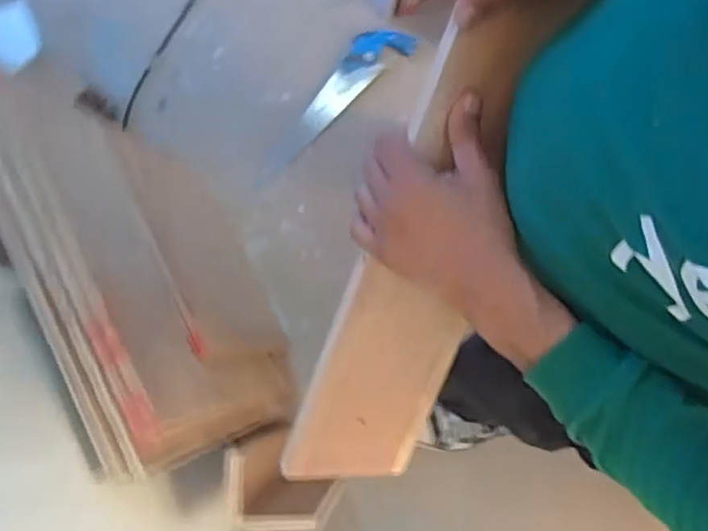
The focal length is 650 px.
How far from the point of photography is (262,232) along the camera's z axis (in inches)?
55.02

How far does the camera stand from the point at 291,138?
4.728ft

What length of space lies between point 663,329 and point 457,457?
101.2cm

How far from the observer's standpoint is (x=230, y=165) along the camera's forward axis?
1.395 metres

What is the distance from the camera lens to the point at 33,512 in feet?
2.283

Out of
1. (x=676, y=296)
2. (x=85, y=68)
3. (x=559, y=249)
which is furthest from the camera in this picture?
(x=85, y=68)

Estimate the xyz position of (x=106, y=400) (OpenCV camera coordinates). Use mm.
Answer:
(-281, 149, 796)

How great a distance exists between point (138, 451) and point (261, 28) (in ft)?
3.439

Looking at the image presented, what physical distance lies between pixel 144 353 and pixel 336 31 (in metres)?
0.963

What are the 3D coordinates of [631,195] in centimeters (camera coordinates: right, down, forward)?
(14.6, -3.8, 32.7)

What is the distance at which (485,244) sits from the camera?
0.444m

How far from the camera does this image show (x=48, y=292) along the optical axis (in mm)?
820

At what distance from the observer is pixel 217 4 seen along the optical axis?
1491mm

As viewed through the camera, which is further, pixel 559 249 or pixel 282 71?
pixel 282 71

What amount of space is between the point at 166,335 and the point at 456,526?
2.456 feet

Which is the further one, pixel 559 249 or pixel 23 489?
pixel 23 489

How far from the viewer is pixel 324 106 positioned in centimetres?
145.9

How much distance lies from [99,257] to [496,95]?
578 millimetres

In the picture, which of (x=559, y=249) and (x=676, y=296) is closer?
(x=676, y=296)

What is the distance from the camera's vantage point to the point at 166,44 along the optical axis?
4.833 feet

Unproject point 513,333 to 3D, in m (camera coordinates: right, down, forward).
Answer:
(0.106, 0.042, 0.427)

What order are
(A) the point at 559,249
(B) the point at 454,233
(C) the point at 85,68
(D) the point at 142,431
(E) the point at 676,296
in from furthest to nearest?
(C) the point at 85,68 > (D) the point at 142,431 > (B) the point at 454,233 > (A) the point at 559,249 > (E) the point at 676,296

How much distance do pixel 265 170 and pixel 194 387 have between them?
0.624 m
